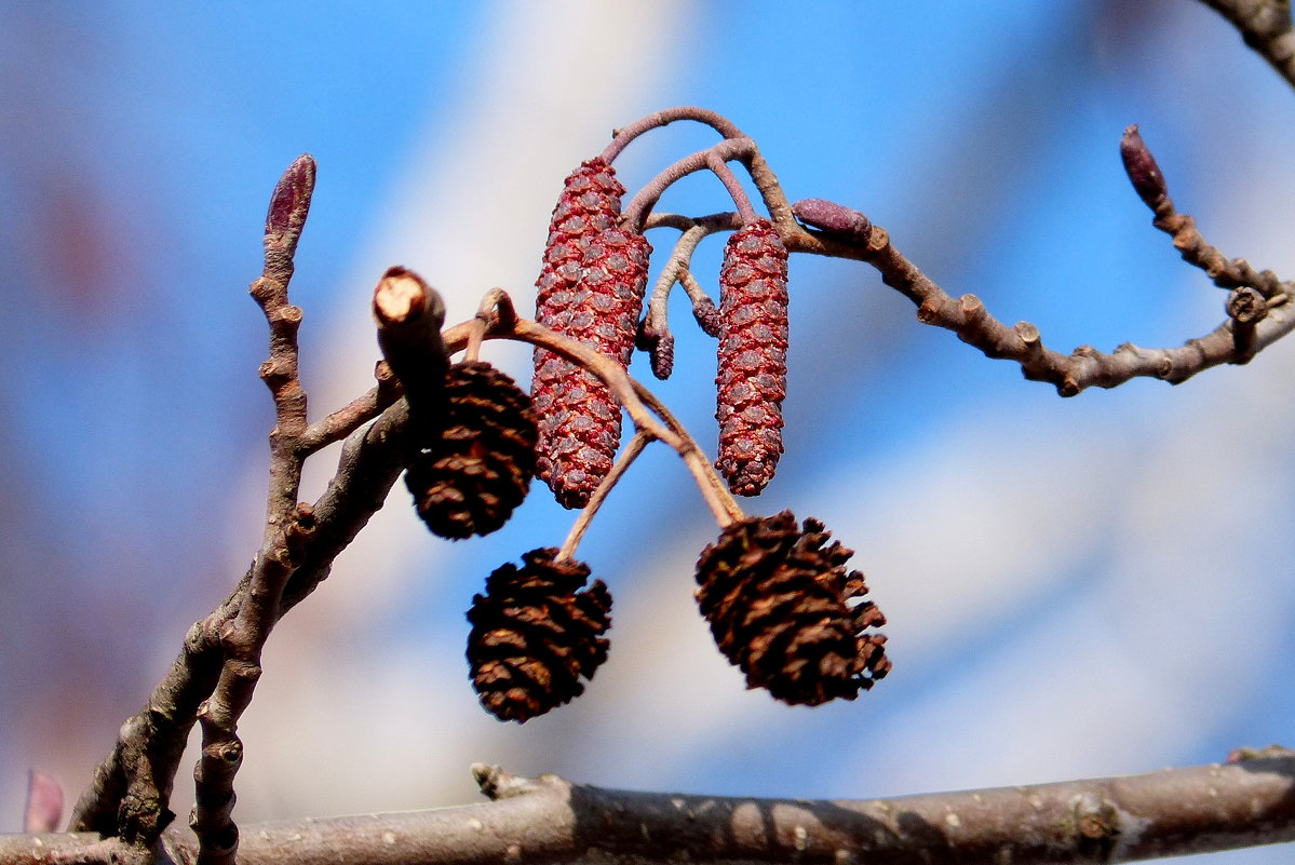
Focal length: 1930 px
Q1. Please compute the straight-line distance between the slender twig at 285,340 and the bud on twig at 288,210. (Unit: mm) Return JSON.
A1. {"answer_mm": 12}

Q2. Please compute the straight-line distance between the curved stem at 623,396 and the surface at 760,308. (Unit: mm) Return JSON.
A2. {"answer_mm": 60}

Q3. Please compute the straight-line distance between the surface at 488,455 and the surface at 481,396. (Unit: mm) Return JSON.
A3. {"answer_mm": 5}

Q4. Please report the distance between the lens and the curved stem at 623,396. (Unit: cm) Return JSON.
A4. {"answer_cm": 14.4}

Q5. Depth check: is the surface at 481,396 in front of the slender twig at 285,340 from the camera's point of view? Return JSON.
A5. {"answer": true}

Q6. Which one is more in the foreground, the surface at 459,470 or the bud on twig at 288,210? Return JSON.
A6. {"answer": "surface at 459,470"}

